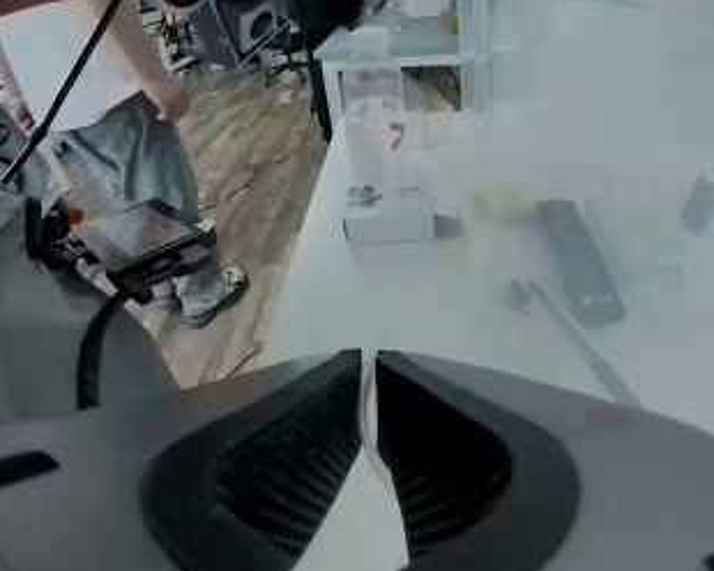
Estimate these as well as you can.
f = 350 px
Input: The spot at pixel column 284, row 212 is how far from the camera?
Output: 1611 millimeters
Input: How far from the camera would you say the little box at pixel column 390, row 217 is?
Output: 326 millimeters
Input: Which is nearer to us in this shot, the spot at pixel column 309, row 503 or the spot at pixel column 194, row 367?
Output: the spot at pixel column 309, row 503
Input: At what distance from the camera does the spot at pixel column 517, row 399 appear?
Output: 79 millimeters
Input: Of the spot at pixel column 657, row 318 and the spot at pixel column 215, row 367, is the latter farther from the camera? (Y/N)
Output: Y
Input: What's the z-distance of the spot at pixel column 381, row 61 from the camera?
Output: 296 millimeters
